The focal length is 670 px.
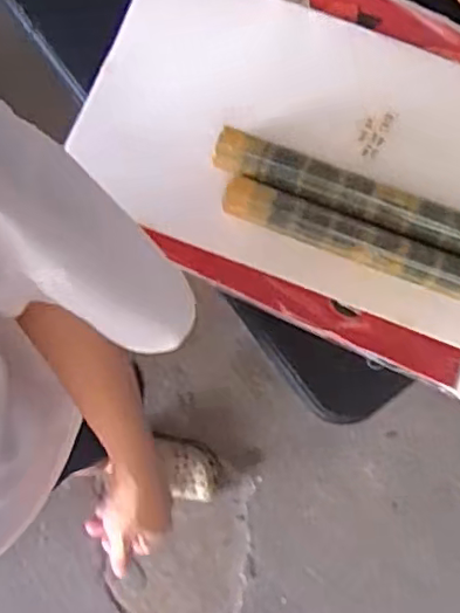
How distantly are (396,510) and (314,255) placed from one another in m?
0.846

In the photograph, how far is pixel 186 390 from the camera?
1.450 m

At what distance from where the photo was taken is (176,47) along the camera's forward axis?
760 millimetres

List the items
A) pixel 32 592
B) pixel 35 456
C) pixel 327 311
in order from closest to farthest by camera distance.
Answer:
1. pixel 35 456
2. pixel 327 311
3. pixel 32 592

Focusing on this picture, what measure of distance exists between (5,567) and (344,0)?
1284 mm

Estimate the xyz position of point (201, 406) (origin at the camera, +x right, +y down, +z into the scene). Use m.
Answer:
(-0.058, 0.212, 1.460)

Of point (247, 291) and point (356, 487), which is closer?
point (247, 291)

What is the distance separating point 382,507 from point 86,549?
63.0 cm

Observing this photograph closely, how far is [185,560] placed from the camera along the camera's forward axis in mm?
1447

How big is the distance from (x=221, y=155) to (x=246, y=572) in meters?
1.006

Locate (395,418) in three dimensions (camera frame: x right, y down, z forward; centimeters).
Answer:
(35.1, 23.4, 141.9)

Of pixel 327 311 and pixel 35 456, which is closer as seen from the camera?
pixel 35 456

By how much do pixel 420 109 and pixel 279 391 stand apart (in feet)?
2.711

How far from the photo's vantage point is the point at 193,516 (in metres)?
1.460

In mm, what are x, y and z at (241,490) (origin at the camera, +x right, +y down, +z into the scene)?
(27, 389, 1449)

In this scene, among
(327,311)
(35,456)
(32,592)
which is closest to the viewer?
(35,456)

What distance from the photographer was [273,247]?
0.802 m

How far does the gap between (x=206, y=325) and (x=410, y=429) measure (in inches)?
19.02

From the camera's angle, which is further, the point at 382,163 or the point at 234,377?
the point at 234,377

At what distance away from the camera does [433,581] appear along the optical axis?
1.429 meters

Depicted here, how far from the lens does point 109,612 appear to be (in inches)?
56.78

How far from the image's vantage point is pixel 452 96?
753 millimetres

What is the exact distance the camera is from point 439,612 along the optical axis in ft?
4.656
